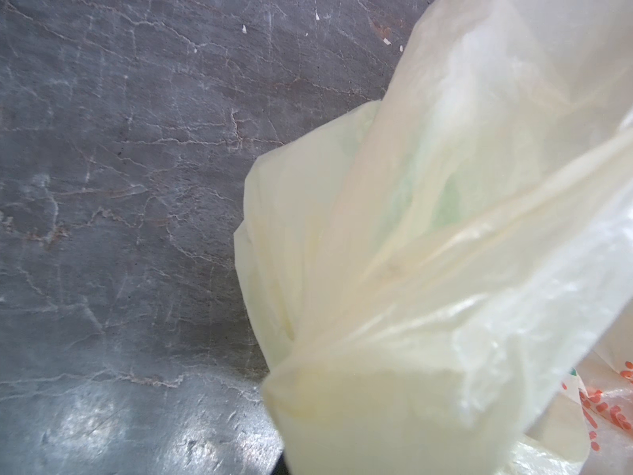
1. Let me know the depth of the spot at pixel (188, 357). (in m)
0.136m.
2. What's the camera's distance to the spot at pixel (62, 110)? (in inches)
4.8in.
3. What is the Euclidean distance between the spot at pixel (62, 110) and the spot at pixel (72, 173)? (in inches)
1.1in.
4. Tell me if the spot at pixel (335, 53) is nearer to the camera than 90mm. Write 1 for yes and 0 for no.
0
